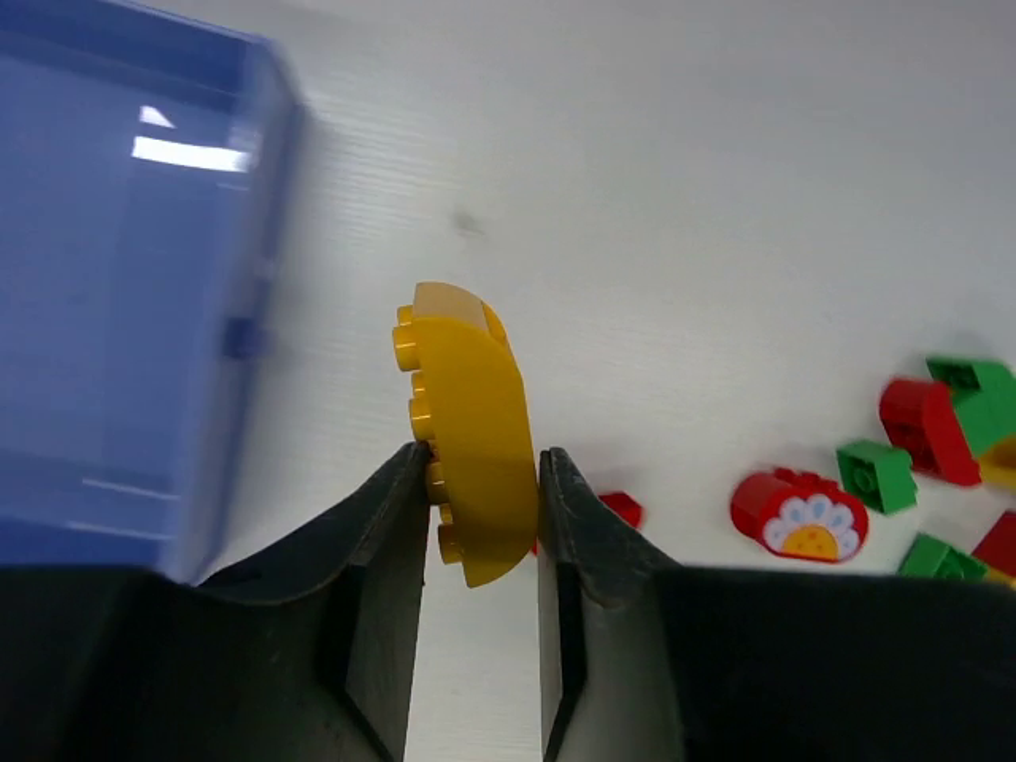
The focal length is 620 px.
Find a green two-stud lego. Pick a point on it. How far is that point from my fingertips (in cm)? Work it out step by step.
Where the fingertips would meet: at (478, 461), depth ≈ 14.9 cm
Green two-stud lego: at (877, 475), depth ≈ 31.4 cm
Forward = object depth − fingertip depth = 31.4 − 14.9 = 16.5 cm
Right of the fingertips ≈ 19.7 cm
Down from the fingertips ≈ 2.6 cm
Straight-line distance = √(forward² + right² + down²) = √(16.5² + 19.7² + 2.6²) = 25.8 cm
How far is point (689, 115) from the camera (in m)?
0.310
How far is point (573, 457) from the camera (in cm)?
32.3
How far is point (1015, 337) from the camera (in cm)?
35.0
